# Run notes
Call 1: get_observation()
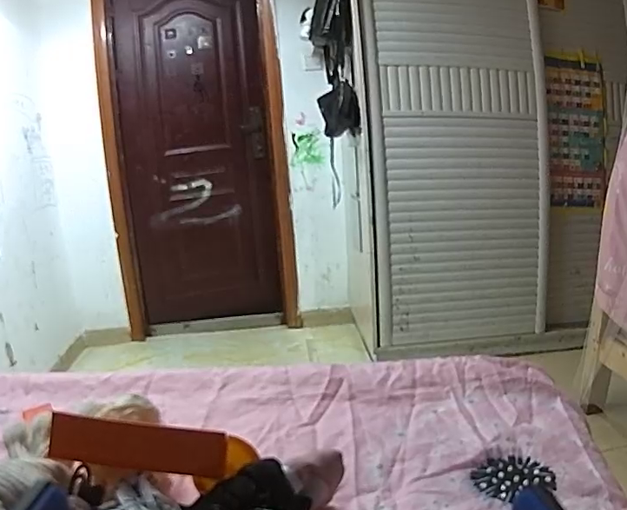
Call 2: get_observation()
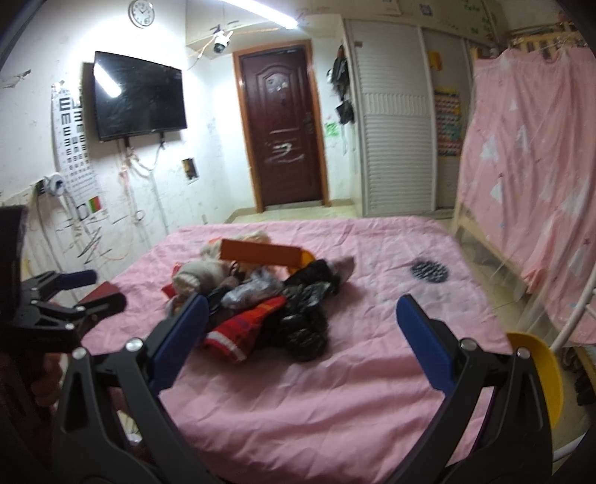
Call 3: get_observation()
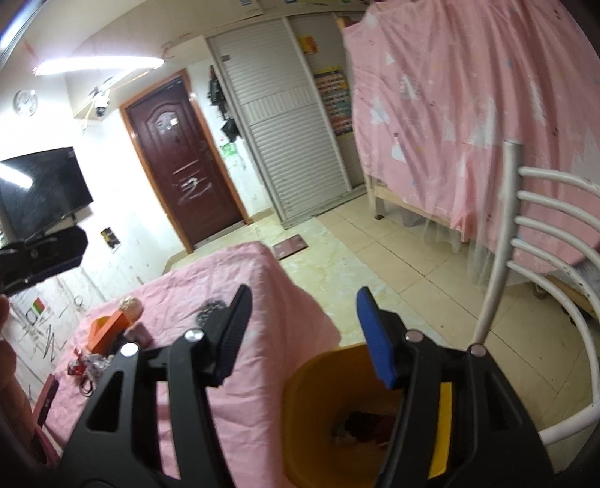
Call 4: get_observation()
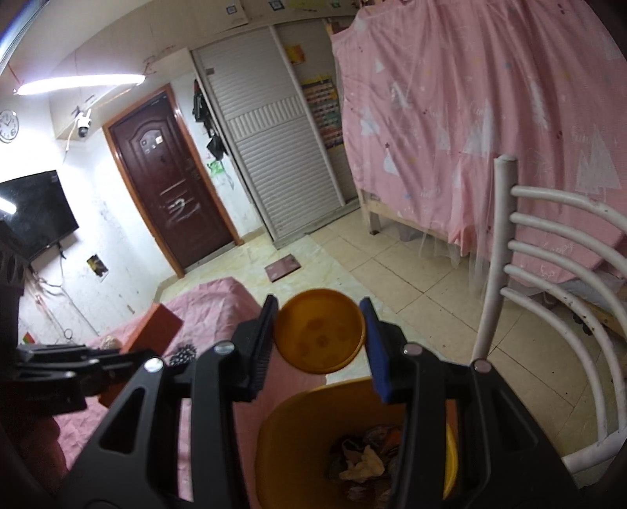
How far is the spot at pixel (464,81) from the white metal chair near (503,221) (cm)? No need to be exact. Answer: approx. 83 centimeters
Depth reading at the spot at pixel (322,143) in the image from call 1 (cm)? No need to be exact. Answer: approx. 262 centimeters
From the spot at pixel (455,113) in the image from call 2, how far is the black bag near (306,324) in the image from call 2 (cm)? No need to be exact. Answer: approx. 249 centimeters
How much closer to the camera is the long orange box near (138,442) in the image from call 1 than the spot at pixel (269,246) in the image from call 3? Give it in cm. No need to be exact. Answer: 184 centimeters
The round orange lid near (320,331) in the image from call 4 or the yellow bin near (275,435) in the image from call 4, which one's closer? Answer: the round orange lid
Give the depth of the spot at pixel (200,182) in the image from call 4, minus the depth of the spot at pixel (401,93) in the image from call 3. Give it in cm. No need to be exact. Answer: 138 centimeters
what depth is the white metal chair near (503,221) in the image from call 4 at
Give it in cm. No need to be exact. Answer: approx. 23 centimeters
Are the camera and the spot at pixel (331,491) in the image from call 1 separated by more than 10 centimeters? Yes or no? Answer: yes
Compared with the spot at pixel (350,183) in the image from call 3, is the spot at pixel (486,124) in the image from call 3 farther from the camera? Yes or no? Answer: no
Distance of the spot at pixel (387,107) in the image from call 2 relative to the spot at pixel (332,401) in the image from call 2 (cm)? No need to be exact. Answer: approx. 213 centimeters
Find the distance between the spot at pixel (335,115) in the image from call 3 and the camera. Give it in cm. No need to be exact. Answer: approx. 201 centimeters
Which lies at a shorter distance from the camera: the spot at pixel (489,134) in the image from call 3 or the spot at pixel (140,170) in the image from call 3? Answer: the spot at pixel (489,134) in the image from call 3
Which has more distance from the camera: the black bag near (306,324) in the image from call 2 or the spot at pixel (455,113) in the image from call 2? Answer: the spot at pixel (455,113) in the image from call 2
